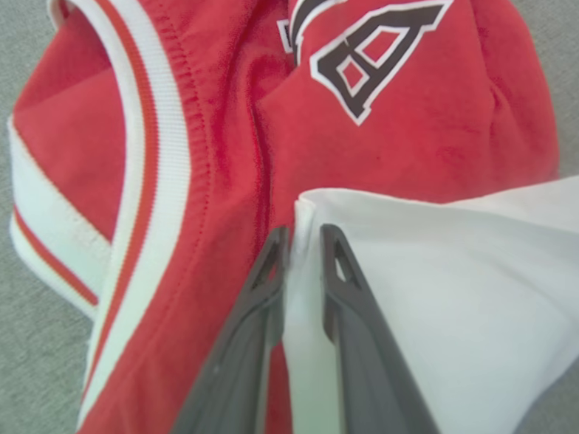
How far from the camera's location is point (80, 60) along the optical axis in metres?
0.11

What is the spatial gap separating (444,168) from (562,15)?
115 mm

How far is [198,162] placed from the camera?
0.331 ft

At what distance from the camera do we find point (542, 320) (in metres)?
0.11

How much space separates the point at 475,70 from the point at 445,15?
0.02 meters

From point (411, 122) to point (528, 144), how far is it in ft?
0.14

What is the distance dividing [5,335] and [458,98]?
16.6cm

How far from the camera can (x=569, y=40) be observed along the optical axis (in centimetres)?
15.2

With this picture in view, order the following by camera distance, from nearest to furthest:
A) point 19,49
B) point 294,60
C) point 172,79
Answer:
1. point 172,79
2. point 294,60
3. point 19,49

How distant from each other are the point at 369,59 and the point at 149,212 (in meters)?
0.09

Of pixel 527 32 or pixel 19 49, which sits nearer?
pixel 527 32

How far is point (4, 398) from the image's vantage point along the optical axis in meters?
0.10

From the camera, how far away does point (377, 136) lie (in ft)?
0.38

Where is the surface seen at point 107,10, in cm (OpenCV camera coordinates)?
(-5.2, -6.0, 10.3)

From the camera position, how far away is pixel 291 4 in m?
0.12

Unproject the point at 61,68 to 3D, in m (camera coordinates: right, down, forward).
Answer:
(-0.069, -0.045, 0.109)

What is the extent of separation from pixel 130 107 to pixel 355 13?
8.9cm

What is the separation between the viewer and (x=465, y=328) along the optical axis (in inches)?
4.26

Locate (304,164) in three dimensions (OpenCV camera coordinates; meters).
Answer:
(0.005, -0.016, 0.108)

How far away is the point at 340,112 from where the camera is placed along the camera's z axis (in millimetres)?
111

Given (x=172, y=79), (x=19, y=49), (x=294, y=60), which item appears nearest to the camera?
(x=172, y=79)

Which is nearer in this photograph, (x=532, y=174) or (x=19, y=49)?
(x=532, y=174)
